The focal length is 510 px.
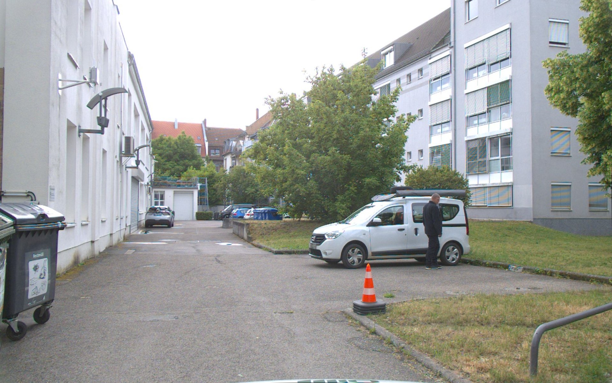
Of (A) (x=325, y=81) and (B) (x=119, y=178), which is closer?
(B) (x=119, y=178)

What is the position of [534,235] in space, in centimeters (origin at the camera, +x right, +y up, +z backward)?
(1060, -212, -2446)

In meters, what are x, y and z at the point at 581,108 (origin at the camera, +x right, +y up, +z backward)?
(8.57, 2.40, -16.31)

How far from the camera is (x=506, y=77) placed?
105 feet

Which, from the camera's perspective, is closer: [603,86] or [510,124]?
[603,86]

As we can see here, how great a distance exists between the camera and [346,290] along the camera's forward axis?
915 centimetres

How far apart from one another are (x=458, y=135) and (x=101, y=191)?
26.7m

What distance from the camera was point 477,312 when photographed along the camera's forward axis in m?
6.58

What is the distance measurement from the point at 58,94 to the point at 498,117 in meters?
28.3

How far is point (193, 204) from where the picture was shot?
6590 centimetres

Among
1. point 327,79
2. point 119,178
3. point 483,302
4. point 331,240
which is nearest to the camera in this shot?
point 483,302

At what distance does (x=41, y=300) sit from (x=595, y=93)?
15815 millimetres

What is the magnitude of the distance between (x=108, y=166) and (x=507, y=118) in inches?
987

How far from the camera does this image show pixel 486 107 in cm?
3346

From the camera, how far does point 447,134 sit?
37.5 metres

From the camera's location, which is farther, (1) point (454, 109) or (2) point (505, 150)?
(1) point (454, 109)

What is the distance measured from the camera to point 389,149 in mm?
23864

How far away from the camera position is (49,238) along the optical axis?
6.21 meters

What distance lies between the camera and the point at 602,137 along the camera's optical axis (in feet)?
53.4

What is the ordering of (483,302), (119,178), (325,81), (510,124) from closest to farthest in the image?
(483,302) < (119,178) < (325,81) < (510,124)

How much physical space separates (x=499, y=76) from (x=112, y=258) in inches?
1030

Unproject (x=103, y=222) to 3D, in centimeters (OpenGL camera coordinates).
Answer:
(-683, -107, -1693)

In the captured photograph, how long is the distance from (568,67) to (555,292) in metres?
11.5
